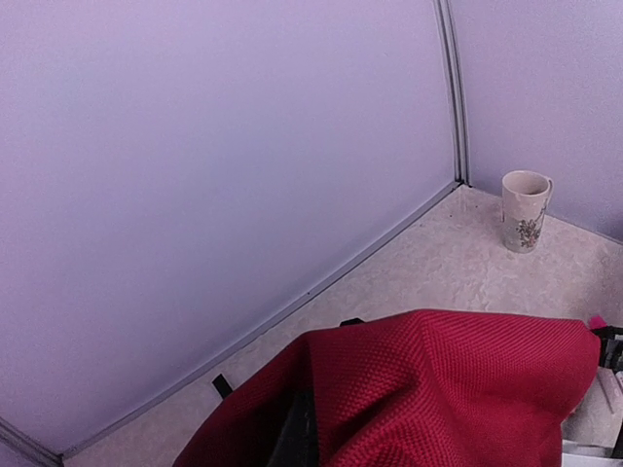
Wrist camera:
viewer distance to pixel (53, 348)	411 mm
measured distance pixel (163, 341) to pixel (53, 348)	192 mm
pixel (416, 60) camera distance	656 mm
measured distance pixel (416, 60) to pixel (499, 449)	739 mm
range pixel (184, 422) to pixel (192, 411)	25 mm
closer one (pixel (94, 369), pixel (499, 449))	pixel (499, 449)
